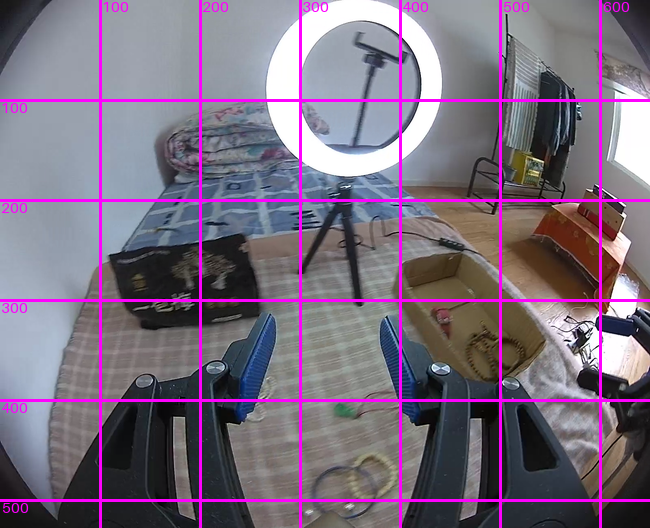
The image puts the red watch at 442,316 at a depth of 325 mm.
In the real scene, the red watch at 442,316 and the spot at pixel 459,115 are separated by 2023 mm, point to point.
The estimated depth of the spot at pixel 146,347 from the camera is 313 mm.
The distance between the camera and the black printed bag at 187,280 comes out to 333 mm.
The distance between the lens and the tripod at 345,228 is 398 mm.
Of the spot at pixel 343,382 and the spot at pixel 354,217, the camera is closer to the spot at pixel 343,382.
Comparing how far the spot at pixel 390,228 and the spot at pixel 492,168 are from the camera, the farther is the spot at pixel 492,168.
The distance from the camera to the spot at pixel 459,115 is 1618 mm.
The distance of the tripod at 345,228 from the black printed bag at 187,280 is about 261 mm.
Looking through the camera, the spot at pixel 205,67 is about 1024 mm away.
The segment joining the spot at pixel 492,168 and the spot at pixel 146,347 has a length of 2393 mm.
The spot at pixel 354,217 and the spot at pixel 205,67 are 1294 mm apart.
